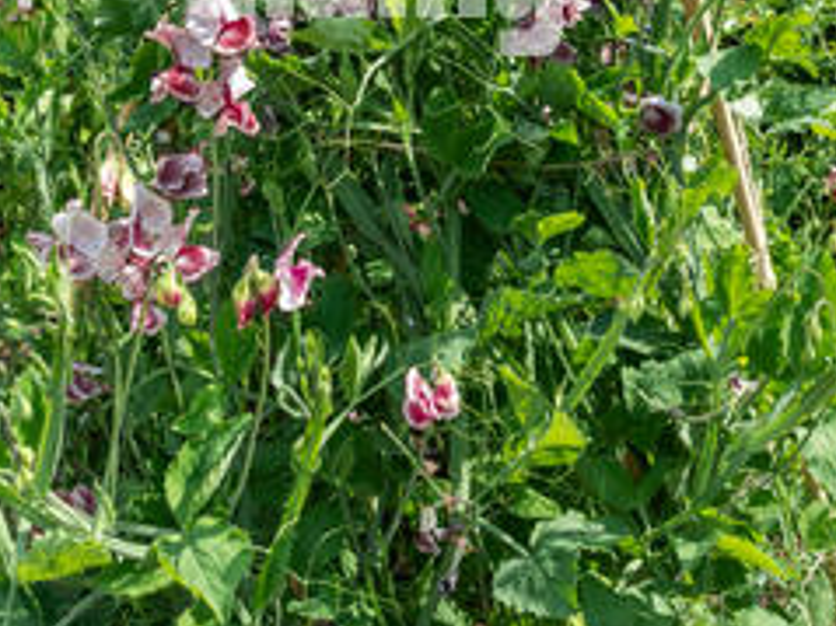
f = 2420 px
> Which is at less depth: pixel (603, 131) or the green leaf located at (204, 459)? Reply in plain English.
It looks like the green leaf located at (204, 459) is nearer.
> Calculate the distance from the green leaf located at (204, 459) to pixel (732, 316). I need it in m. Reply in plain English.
Around 0.39 meters, point to point.
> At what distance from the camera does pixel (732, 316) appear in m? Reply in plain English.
The camera is 1.71 meters from pixel (732, 316).
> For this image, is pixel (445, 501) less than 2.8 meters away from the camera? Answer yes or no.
Yes.
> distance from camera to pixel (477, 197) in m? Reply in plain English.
Somewhere near 1.84 meters.
